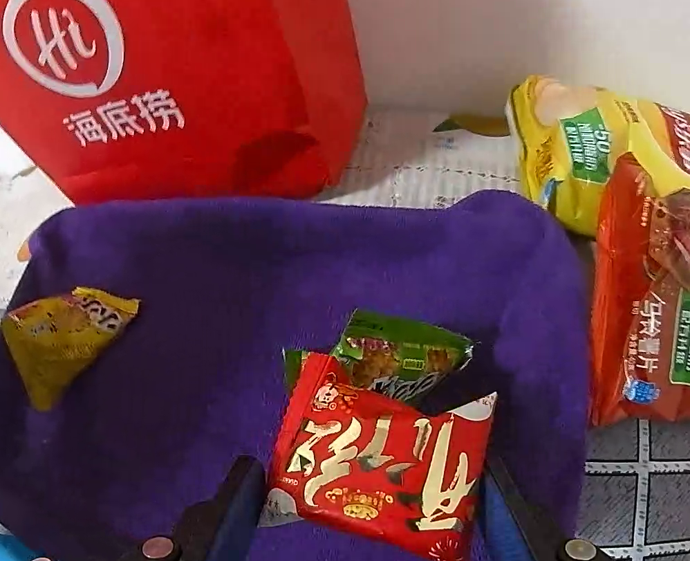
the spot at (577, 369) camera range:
14cm
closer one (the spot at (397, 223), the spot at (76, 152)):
the spot at (397, 223)
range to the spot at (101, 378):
22cm
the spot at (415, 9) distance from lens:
24cm
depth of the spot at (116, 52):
16cm
